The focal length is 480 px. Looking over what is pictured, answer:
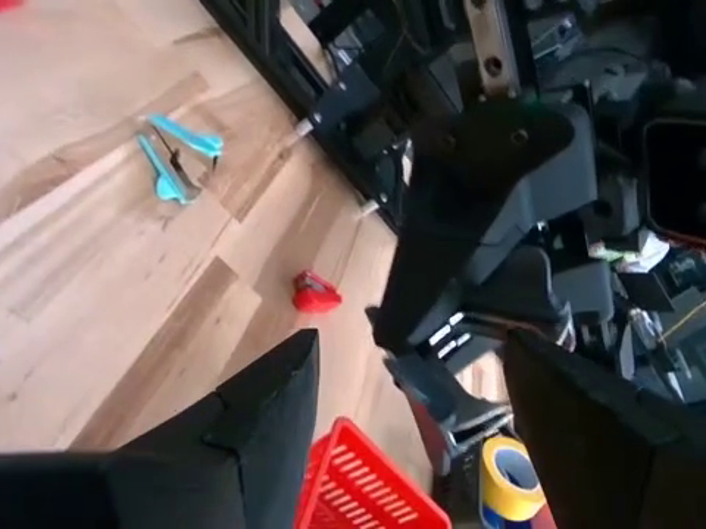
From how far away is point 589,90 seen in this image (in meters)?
0.145

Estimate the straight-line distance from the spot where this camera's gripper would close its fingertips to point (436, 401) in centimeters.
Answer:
2.1

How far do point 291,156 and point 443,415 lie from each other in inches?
14.50

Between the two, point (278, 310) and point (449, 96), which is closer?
point (278, 310)

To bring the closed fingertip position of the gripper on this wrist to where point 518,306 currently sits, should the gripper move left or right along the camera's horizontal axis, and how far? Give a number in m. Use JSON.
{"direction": "right", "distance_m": 0.033}

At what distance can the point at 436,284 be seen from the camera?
0.130 meters

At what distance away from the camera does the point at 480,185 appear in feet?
0.476

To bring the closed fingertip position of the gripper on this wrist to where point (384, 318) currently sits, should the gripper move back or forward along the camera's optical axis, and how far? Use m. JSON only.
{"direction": "forward", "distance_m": 0.024}

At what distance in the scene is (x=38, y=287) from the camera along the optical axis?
0.747ft

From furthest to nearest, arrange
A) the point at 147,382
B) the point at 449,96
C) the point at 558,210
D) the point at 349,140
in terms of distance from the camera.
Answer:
the point at 349,140
the point at 449,96
the point at 147,382
the point at 558,210

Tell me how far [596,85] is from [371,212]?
0.379m

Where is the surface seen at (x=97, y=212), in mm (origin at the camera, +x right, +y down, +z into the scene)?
(-140, -29, 268)

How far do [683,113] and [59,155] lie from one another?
0.953 feet

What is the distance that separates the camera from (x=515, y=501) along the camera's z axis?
0.361 metres

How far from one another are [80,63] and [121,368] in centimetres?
19.8

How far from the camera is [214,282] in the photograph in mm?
311

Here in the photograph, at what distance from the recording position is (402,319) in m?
0.129

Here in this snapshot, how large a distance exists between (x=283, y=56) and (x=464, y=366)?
42.7 centimetres

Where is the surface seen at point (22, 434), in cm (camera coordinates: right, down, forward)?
(-13.4, 6.9, 19.8)

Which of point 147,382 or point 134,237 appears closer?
point 147,382

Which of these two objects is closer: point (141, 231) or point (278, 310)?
point (141, 231)

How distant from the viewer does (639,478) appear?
6.0cm

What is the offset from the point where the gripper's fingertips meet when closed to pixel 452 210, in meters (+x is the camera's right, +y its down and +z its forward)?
(0.014, -0.035, 0.034)

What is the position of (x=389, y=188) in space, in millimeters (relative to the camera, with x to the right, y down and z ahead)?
(40, -83, 521)

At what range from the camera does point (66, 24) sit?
31.3 centimetres

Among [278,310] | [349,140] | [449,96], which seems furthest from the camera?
[349,140]

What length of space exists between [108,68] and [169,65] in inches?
2.35
